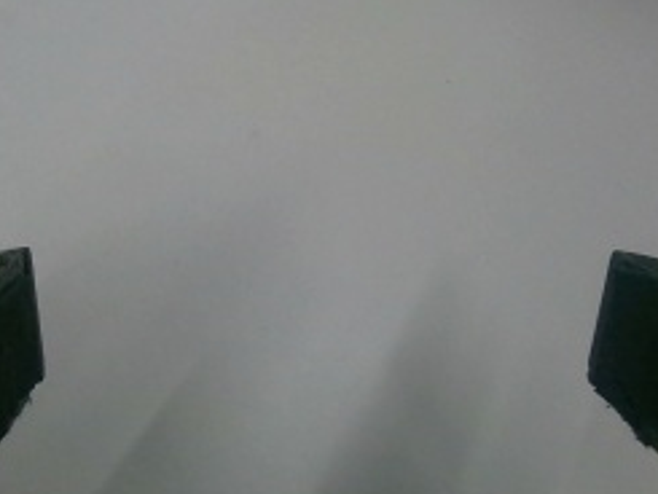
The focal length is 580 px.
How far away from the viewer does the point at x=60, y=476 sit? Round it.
~0.11 m
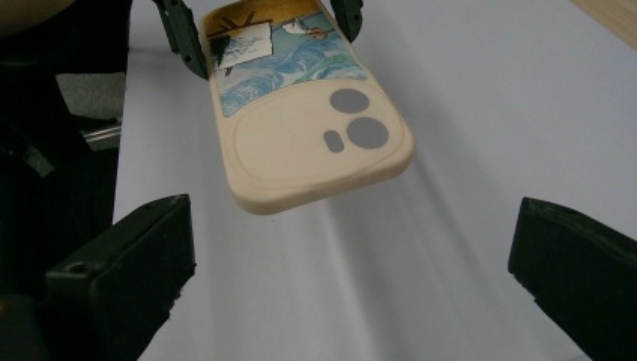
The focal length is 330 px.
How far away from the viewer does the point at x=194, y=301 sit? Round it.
~0.23 m
